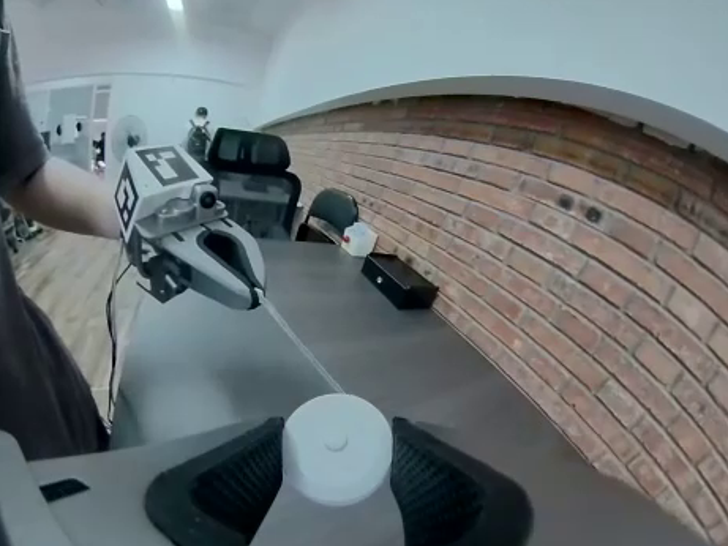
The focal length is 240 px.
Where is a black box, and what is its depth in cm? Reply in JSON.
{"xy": [387, 270], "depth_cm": 76.3}
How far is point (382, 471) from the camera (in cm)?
8.6
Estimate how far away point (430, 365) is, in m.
0.524
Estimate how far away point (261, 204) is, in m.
0.990
